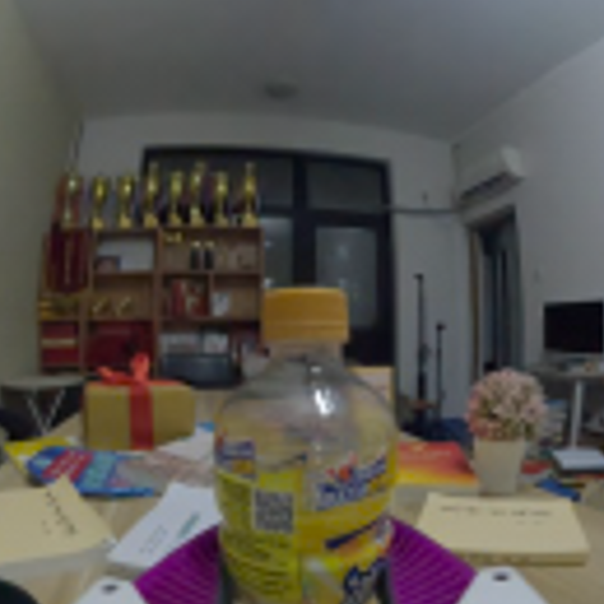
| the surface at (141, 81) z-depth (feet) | 9 |
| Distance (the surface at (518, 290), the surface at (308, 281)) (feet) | 6 |
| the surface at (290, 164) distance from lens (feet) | 12 |
